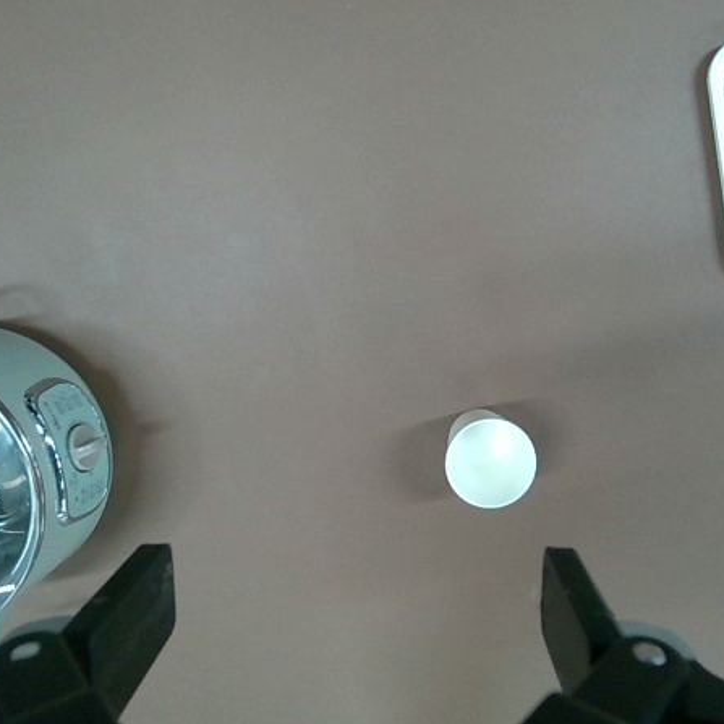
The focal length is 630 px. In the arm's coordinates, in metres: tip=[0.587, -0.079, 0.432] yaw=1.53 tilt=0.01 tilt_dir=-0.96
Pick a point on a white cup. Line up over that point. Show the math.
White cup: pixel (491, 457)
Where the gripper would land: (390, 366)
Offset right in the picture ≈ 0.085 m
Offset up in the picture ≈ -0.068 m
Picture right, in the arm's axes = (cos(yaw), sin(yaw)) = (cos(1.53), sin(1.53)) = (0.041, 0.999)
Picture up, in the arm's axes = (-sin(yaw), cos(yaw)) = (-0.999, 0.041)
Move = offset right × picture right + offset up × picture up = 0.085 × (0.041, 0.999) + (-0.068) × (-0.999, 0.041) = (0.071, 0.082) m
Goal = tip + move = (0.587, -0.079) + (0.071, 0.082) = (0.658, 0.003) m
Distance to move = √(0.071² + 0.082²) = 0.108 m
Lined up before the move (within 0.02 m)? 0.108 ≥ 0.02, so no
